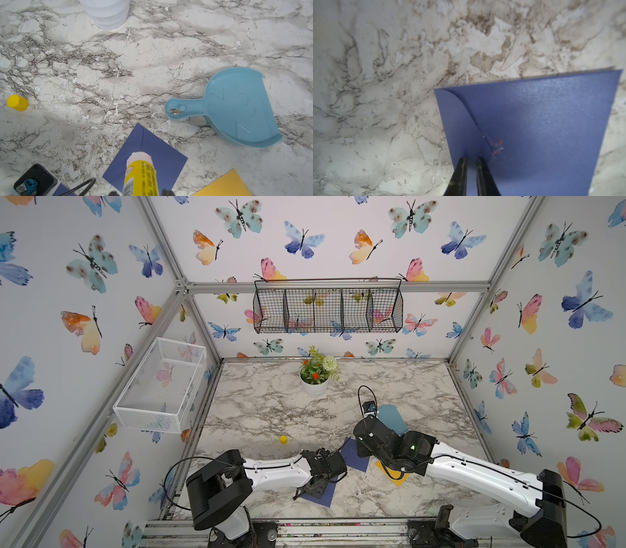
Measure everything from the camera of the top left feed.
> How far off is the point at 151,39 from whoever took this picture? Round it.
38 centimeters
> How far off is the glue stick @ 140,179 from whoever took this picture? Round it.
8 centimeters
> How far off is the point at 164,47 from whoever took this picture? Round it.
37 centimeters
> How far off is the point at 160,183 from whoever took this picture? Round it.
26 centimeters
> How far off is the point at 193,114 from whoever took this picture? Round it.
29 centimeters
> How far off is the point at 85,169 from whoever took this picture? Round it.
26 centimeters
